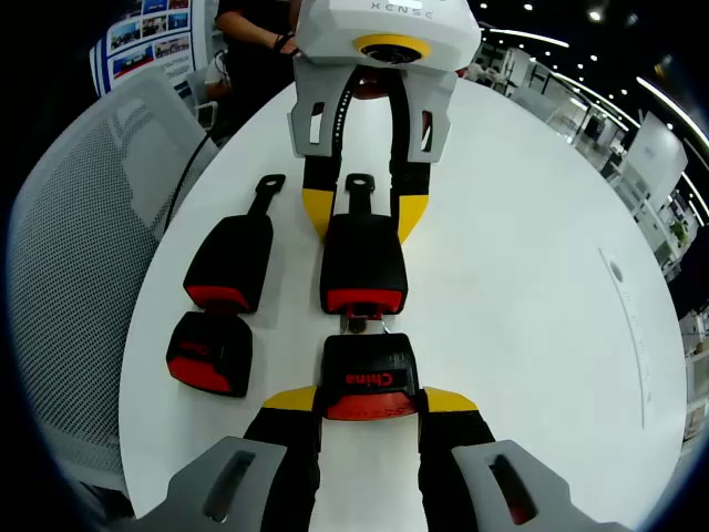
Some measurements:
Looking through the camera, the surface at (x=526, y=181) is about 29.0 cm away.
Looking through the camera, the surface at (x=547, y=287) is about 18.2 cm away.
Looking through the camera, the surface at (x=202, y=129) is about 24.3 cm away.
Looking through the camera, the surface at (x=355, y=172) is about 24.3 cm away.
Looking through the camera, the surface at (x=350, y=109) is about 36.9 cm away.
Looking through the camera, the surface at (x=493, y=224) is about 21.9 cm away.
